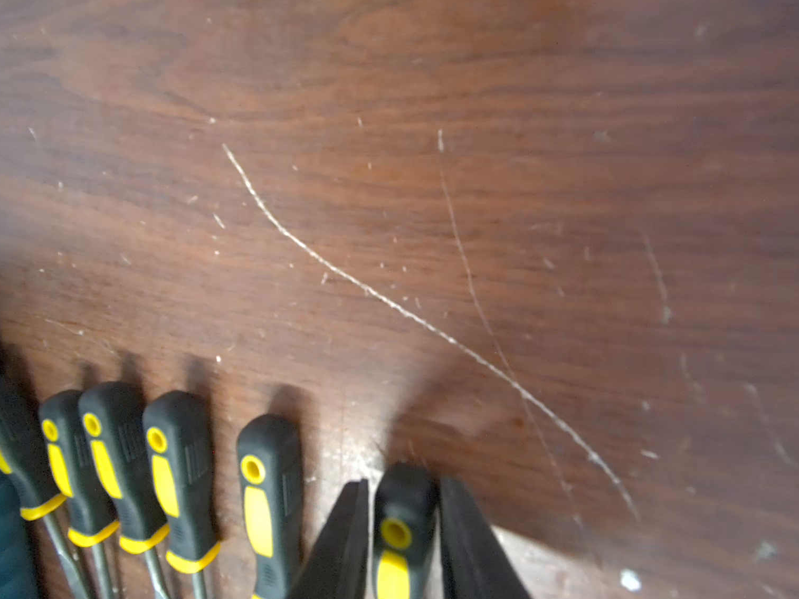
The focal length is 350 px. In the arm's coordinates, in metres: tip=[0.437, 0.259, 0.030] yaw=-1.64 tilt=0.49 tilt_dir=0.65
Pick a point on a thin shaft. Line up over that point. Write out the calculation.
Thin shaft: pixel (67, 558)
Spot straight below the gripper: (403, 506)
Offset right in the image ~ -0.169 m
Offset up in the image ~ -0.073 m
Image right, in the arm's axes = (cos(yaw), sin(yaw)) = (cos(-1.64), sin(-1.64)) = (-0.069, -0.998)
Image up, in the arm's axes = (-sin(yaw), cos(yaw)) = (0.998, -0.069)
Move = offset right * image right + offset up * image up = -0.169 * (-0.069, -0.998) + (-0.073) * (0.998, -0.069) = (-0.061, 0.174) m
Goal = tip + move = (0.437, 0.259) + (-0.061, 0.174) = (0.376, 0.433) m
Length of the move = sqrt((-0.061)**2 + 0.174**2) = 0.184 m
Lined up before the move (within 0.02 m)? 0.184 >= 0.02, so no
